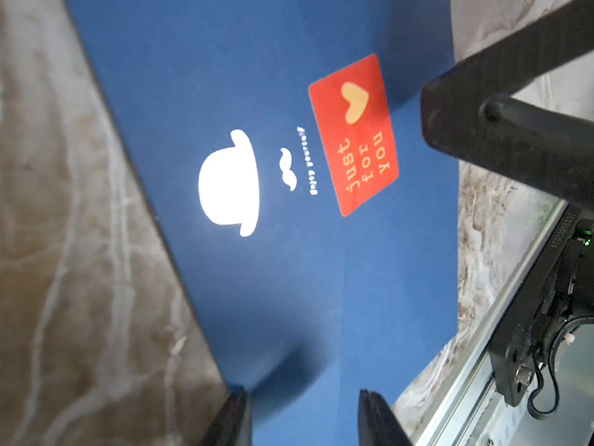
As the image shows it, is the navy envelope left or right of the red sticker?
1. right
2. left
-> 2.
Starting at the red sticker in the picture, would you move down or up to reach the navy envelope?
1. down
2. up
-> 2.
